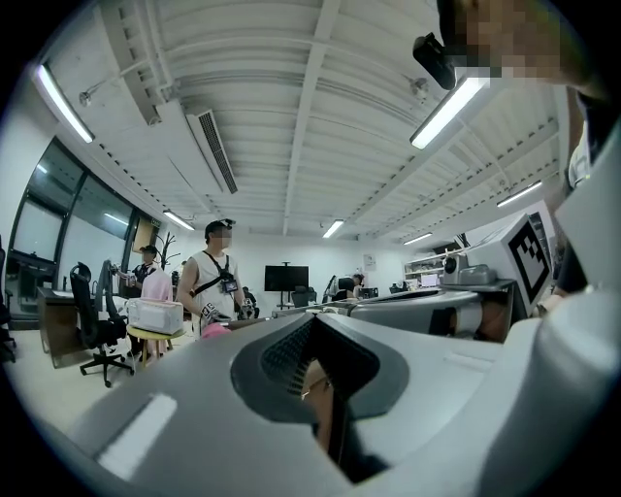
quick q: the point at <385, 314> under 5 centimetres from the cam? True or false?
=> False.
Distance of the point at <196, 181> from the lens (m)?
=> 2.114 metres.
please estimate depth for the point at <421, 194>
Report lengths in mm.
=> 3024 millimetres.
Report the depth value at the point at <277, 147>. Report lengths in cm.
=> 204.9 centimetres.
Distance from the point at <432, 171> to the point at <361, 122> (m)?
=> 1.847 metres.
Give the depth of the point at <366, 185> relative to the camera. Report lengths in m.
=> 2.881 metres.
